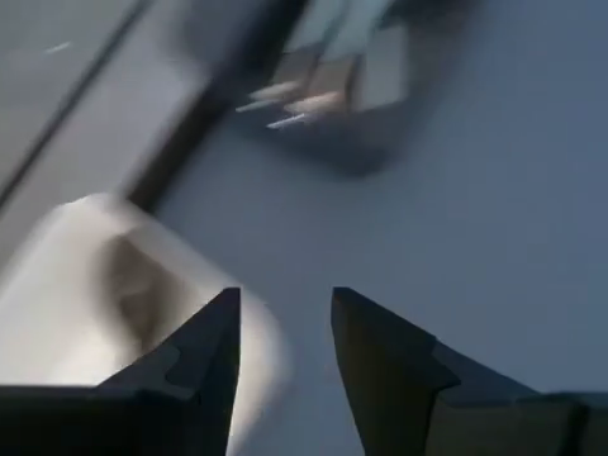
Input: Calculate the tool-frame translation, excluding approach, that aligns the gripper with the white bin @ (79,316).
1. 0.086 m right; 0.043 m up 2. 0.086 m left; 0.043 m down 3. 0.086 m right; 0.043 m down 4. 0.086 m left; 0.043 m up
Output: 2.
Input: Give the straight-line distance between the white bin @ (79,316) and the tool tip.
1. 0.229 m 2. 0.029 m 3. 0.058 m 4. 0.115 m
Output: 4.
